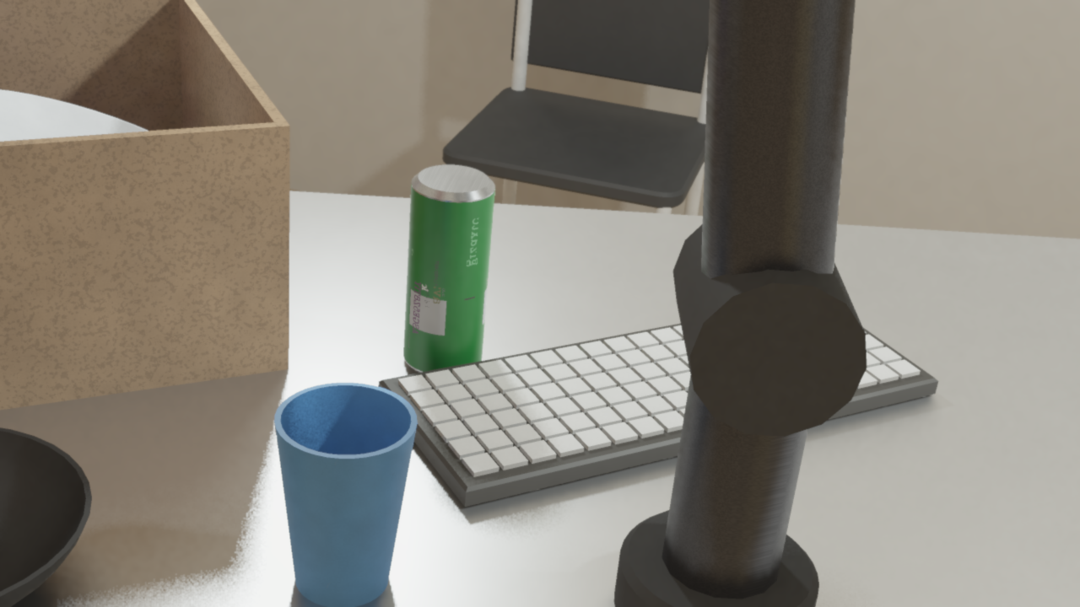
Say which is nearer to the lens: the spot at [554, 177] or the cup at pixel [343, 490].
the cup at pixel [343, 490]
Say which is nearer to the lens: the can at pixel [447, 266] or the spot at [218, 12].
the can at pixel [447, 266]
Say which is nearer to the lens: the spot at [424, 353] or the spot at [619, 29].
the spot at [424, 353]
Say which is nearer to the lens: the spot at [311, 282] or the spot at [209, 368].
the spot at [209, 368]
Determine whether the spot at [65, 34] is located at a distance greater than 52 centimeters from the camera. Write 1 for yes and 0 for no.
1
